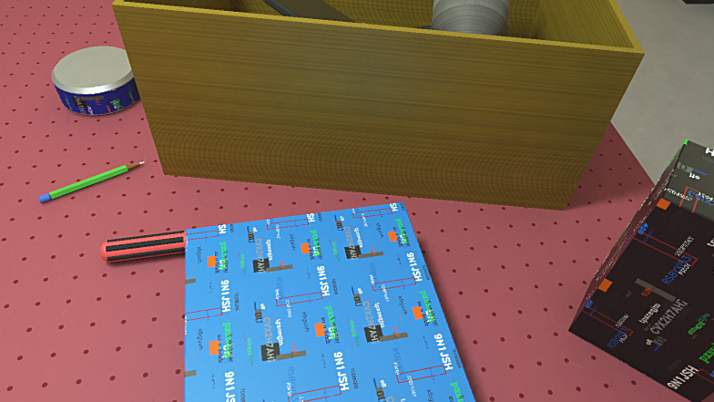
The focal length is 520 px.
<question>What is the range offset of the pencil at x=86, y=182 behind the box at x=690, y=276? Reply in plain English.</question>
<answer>Relative to the camera, the pencil at x=86, y=182 is deeper than the box at x=690, y=276 by 16.6 centimeters.</answer>
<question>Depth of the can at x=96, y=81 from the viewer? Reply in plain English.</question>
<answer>The distance from the camera to the can at x=96, y=81 is 53.0 centimeters.</answer>
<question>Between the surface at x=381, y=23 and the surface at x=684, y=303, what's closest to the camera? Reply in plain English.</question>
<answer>Of the surface at x=684, y=303 and the surface at x=381, y=23, the one nearer the lens is the surface at x=684, y=303.</answer>
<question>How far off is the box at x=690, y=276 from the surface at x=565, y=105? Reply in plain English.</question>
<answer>Going straight from the surface at x=565, y=105 to the box at x=690, y=276 covers 15.6 centimeters.</answer>
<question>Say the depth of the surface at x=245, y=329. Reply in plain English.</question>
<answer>From where the picture was taken, the surface at x=245, y=329 is about 33.2 centimeters away.</answer>
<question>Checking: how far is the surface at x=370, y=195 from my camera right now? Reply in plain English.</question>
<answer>The distance between the lens and the surface at x=370, y=195 is 49.2 centimeters.</answer>
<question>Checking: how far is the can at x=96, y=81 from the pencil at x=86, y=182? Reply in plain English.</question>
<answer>Between the can at x=96, y=81 and the pencil at x=86, y=182, the distance is 11.8 centimeters.</answer>
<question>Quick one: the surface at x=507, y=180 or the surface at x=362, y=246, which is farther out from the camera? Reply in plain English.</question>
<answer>For the surface at x=362, y=246 versus the surface at x=507, y=180, the deeper object is the surface at x=507, y=180.</answer>
